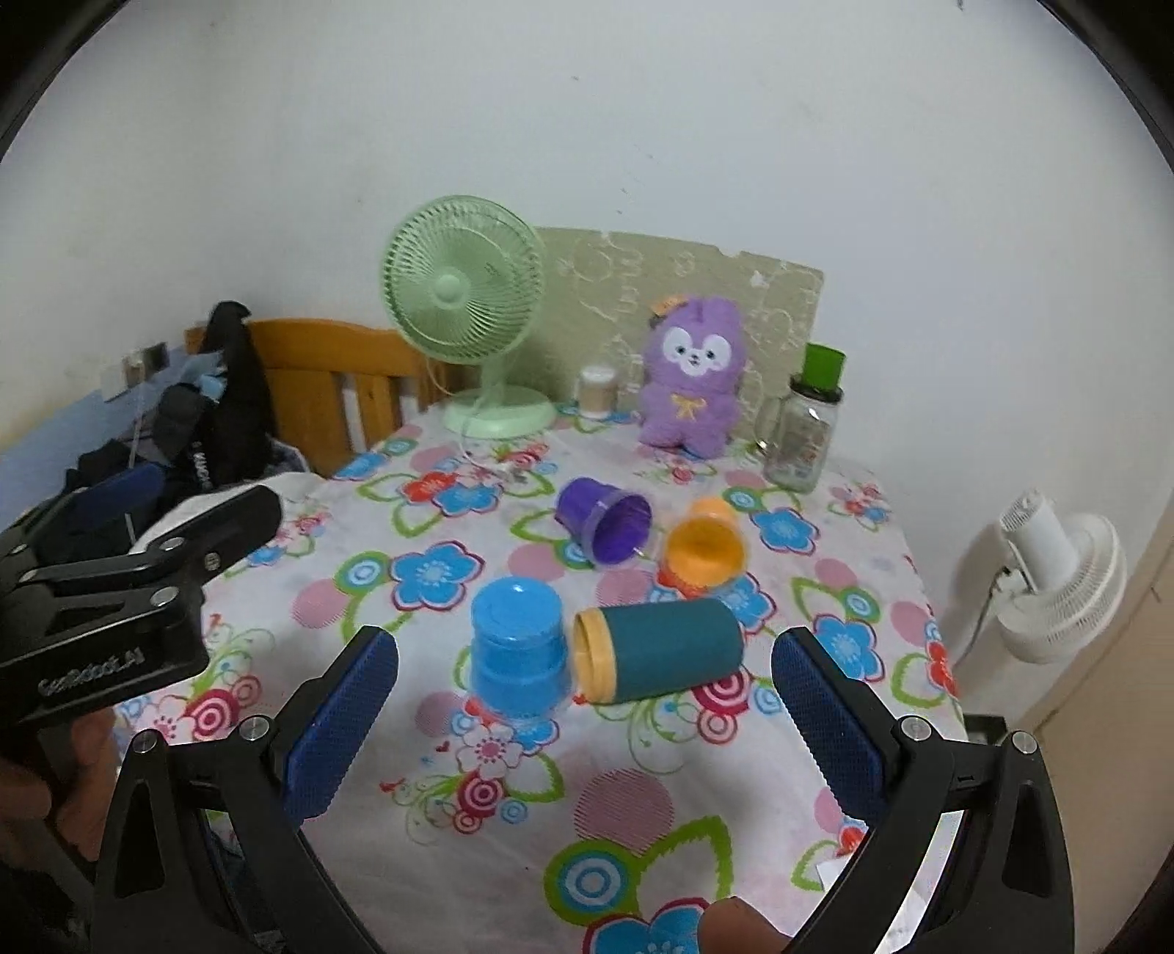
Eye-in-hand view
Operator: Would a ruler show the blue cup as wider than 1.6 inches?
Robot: yes
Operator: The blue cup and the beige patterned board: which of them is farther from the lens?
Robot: the beige patterned board
